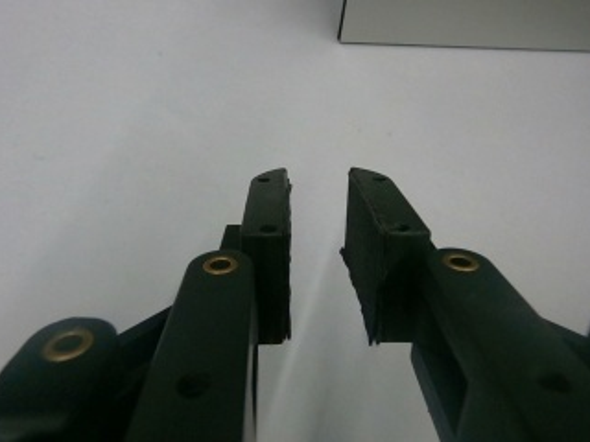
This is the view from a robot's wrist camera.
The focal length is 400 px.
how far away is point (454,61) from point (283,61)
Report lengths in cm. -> Roughly 9.1 centimeters in a straight line.
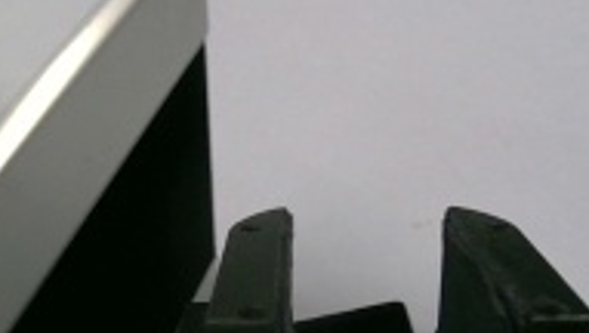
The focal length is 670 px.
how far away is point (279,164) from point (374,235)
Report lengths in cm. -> Roughly 5.9 centimeters in a straight line.
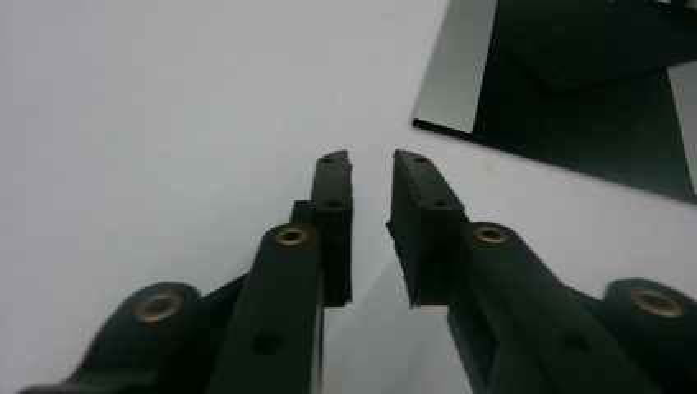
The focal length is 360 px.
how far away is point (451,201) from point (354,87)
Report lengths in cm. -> Roughly 12.6 centimeters in a straight line.
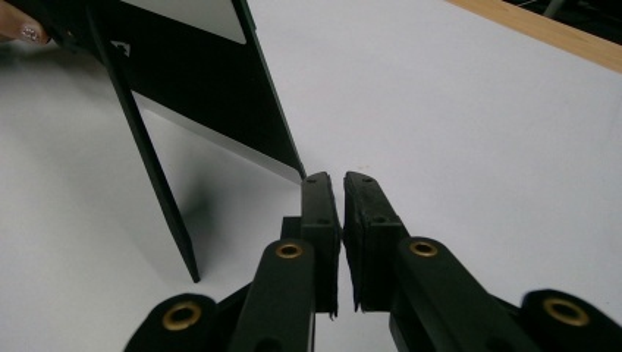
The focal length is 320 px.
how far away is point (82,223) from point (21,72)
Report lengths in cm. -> Roughly 18.5 centimeters in a straight line.
